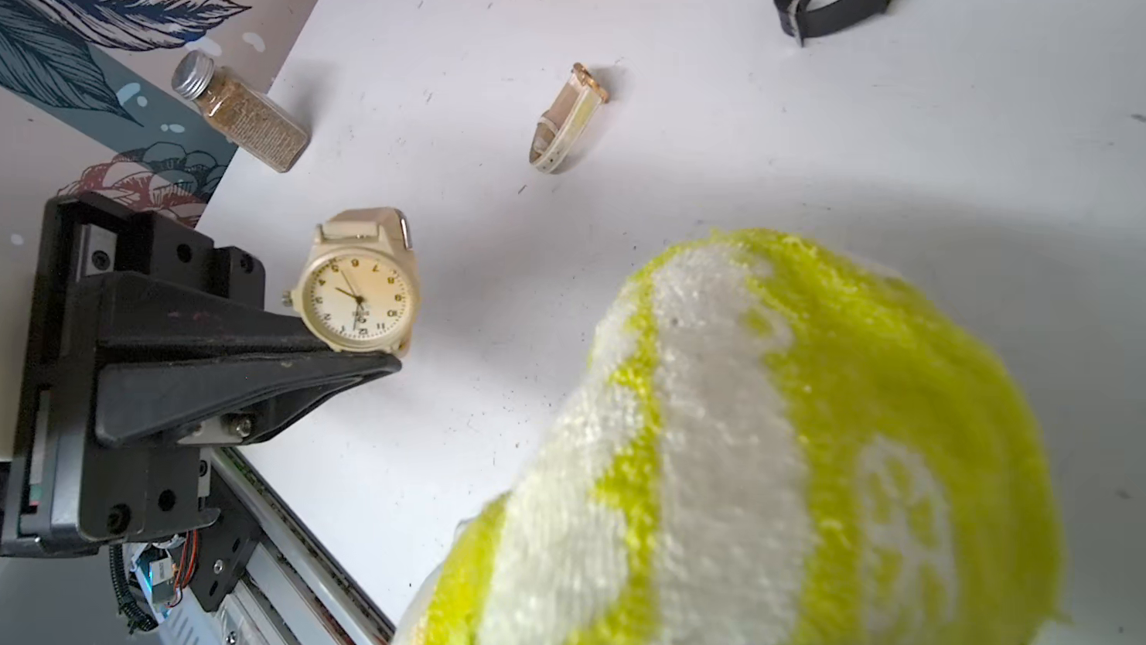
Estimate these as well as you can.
Suppose the lens is sharp at the distance of the beige watch. Is the spice jar blurry from being behind the focus or in front of the focus? -> Behind the focus.
Would a depth camera at this viewpoint give the spice jar a lesser depth reading than the beige watch? -> No.
Measuring x from the photo's centre, increasing to the right, is the spice jar's horizontal error negative or positive? -> Negative.
